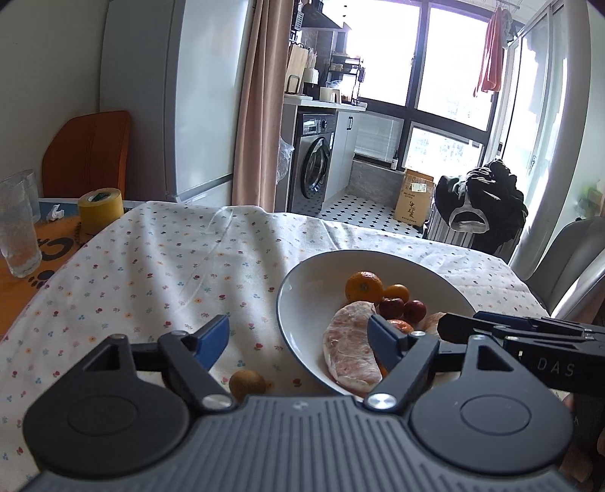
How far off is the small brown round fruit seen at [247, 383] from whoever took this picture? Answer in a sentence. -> The camera is 184 millimetres from the small brown round fruit seen at [247, 383].
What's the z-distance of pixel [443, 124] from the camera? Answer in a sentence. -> It's roughly 2181 millimetres from the lens.
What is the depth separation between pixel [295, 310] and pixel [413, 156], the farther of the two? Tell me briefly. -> Just about 2246 millimetres.
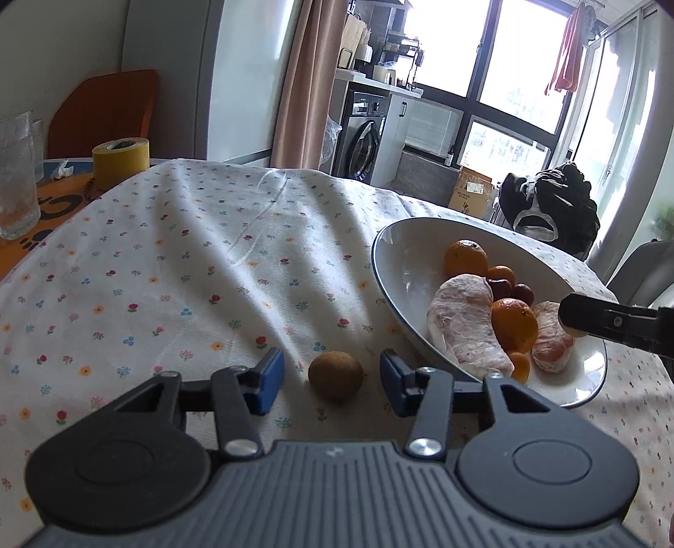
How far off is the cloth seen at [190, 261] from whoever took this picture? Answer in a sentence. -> The camera is 212 millimetres from the cloth seen at [190, 261].
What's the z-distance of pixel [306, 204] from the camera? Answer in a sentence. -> It's roughly 341 millimetres from the lens.
